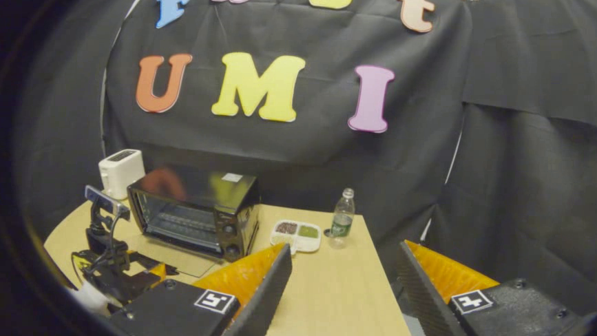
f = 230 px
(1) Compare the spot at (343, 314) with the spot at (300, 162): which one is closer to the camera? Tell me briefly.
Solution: It's the spot at (343, 314).
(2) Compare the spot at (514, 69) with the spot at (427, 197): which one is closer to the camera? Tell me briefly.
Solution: It's the spot at (514, 69).
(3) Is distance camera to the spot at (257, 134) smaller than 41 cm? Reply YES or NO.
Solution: NO.
